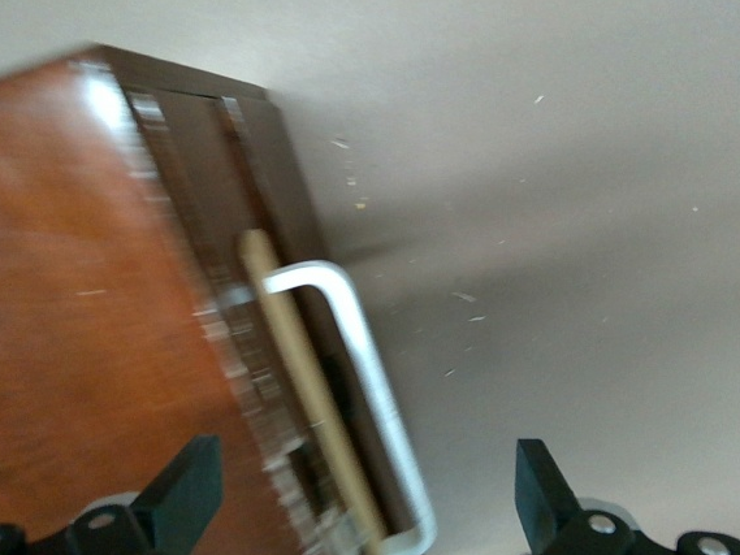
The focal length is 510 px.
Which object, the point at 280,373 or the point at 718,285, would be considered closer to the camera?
the point at 280,373

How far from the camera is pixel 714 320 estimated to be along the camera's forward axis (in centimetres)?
38.7

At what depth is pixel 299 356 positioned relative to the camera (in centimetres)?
21.6

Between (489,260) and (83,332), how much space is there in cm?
27.9

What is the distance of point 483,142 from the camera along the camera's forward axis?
35.0 centimetres

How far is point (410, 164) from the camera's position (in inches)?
13.99

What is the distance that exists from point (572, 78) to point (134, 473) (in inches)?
13.36

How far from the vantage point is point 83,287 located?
0.163 metres

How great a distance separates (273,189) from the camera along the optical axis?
0.884 ft

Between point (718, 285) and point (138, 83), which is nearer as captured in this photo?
point (138, 83)

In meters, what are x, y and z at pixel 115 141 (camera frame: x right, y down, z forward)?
(-0.075, -0.040, 0.150)

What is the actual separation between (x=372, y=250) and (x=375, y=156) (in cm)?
6.8

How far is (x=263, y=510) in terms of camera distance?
0.189 m

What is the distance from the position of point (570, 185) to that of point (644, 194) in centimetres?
5.6

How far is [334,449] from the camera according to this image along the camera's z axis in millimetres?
223

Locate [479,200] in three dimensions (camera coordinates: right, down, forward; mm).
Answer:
(79, -56, 362)

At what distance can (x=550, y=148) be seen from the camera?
35.0 centimetres

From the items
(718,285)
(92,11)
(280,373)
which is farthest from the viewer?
(718,285)

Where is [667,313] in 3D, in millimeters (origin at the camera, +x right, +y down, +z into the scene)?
(235, 29, 386)

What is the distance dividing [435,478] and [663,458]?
20.0 centimetres

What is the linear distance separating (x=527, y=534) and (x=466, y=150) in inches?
10.65

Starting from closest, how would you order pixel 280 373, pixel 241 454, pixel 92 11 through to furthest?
pixel 241 454 < pixel 280 373 < pixel 92 11
